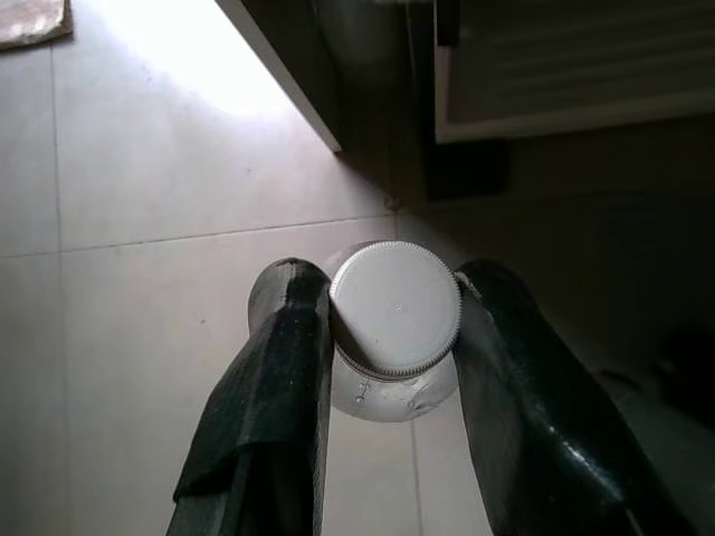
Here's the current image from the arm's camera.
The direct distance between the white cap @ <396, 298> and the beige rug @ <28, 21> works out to 104.0 centimetres.
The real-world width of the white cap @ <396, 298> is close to 2.6 centimetres.
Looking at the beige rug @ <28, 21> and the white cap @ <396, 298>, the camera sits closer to the white cap.
